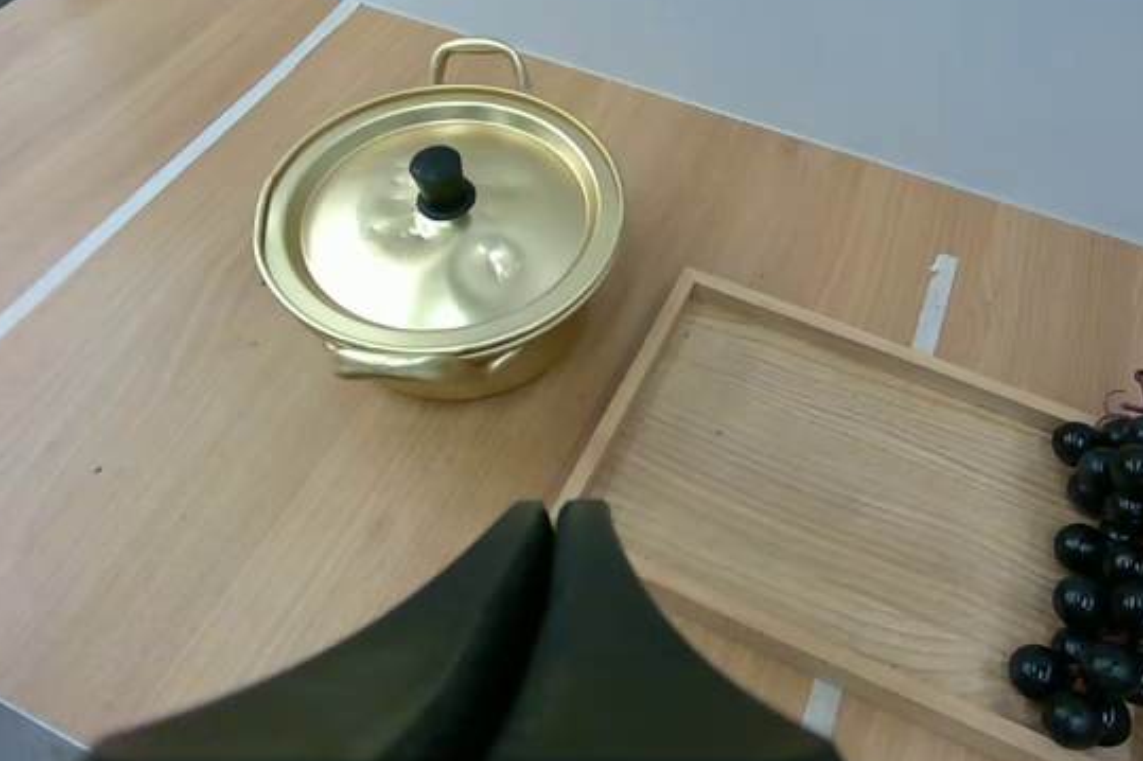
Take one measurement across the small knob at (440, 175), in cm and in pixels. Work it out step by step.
True span ≈ 3.3 cm
Edge pixels: (434, 147), (451, 219)
Span in the image = √((451 - 434)² + (219 - 147)²) = 74 px
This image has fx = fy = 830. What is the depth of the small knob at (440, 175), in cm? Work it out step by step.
Depth = focal length × true span / span in the image = 830 × 3.3 / 74 = 37.0 cm
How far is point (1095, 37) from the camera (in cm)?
40.4
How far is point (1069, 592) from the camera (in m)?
0.33
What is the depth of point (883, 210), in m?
0.49
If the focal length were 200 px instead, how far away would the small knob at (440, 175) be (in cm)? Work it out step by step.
Depth = focal length × true span / span in the image = 200 × 3.3 / 74 = 8.9 cm
